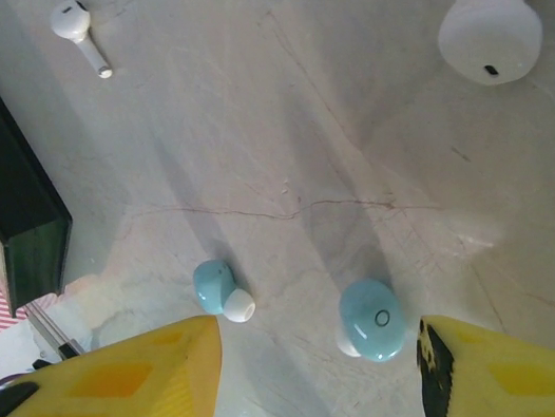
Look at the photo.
Not the length, the width: how wide is the pale blue round plastic earbud at column 371, row 319? Give it in centimetres. Leave out the unit.
1.6
Okay, the pale blue round plastic earbud at column 371, row 319 versus the small white stemmed earbud at column 76, row 26: which one's closer to the camera?
pale blue round plastic earbud
I want to know how far the pale marbled counter at column 295, row 116 is from the camera. Give it in centimetres. Leave out the unit.
11.4
